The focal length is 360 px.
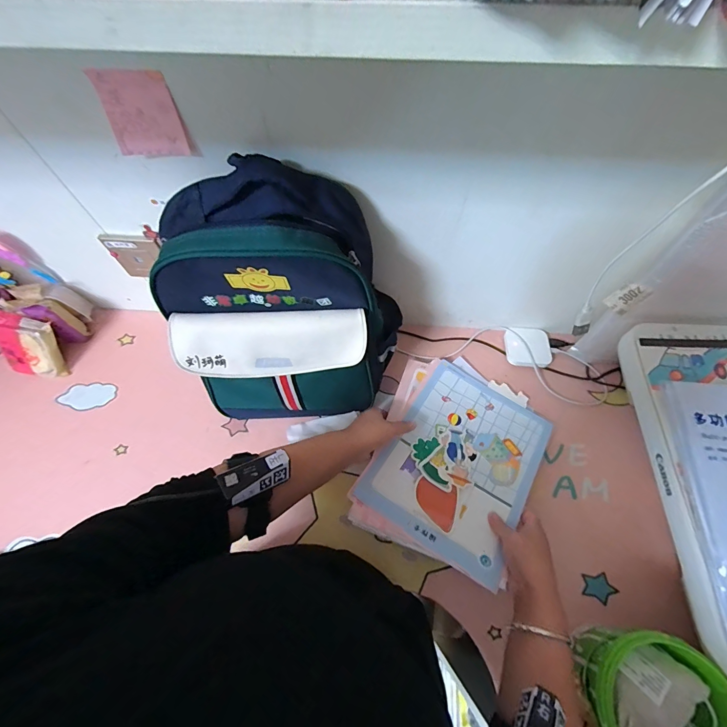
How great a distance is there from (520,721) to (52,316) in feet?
2.678

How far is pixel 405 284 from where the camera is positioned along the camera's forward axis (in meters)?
0.578

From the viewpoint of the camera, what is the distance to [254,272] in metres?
0.378

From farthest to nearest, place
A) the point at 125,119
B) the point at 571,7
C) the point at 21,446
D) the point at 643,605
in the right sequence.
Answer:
the point at 21,446 → the point at 643,605 → the point at 125,119 → the point at 571,7

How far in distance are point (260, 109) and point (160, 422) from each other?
0.503 m

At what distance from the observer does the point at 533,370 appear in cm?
63.8

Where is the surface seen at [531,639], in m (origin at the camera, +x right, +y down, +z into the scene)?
(0.169, 0.277, 0.357)

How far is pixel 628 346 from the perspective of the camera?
52.1cm

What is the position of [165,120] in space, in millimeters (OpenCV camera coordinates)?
(-207, -255, 376)

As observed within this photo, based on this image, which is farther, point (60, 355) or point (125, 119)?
point (60, 355)

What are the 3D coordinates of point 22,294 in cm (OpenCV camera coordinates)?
(-60.1, -12.2, 63.1)

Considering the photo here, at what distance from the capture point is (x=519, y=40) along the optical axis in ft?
0.443

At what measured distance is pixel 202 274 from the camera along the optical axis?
1.261ft

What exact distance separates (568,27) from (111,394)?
2.492 ft

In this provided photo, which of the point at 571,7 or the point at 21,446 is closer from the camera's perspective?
the point at 571,7

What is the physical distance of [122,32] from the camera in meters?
0.139

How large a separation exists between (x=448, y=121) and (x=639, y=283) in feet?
1.111

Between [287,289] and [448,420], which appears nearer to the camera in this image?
[287,289]

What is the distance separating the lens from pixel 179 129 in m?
0.382

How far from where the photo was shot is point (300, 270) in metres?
0.380

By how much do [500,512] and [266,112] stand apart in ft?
1.862

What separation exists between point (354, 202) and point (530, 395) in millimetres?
439

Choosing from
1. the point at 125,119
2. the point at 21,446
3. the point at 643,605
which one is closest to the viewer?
the point at 125,119
